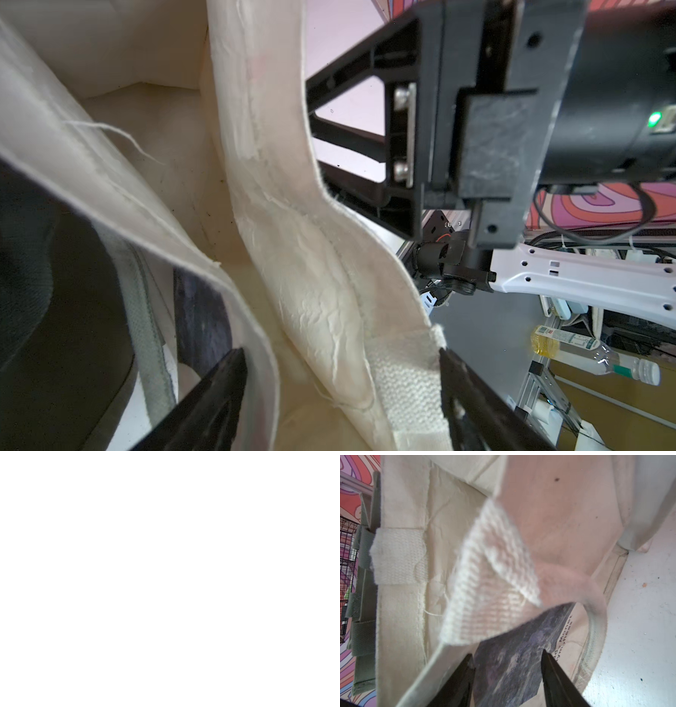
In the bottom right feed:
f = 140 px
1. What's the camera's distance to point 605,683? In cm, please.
24.9
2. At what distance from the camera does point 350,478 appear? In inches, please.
21.9
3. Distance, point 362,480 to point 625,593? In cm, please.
95.2
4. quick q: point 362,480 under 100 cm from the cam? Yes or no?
Yes.
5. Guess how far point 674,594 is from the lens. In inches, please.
8.3
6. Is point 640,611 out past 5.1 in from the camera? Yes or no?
Yes.
